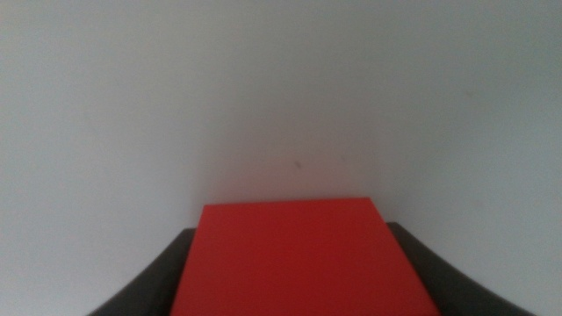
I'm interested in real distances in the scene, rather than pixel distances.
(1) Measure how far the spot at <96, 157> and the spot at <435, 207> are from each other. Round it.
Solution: 4 in.
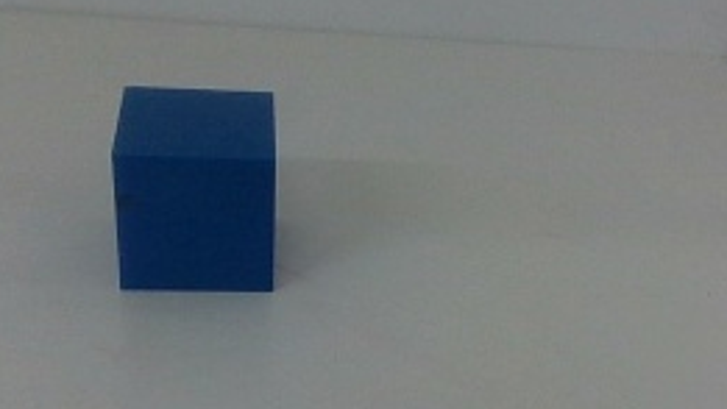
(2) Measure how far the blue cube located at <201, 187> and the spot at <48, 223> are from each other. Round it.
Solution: 3 in.
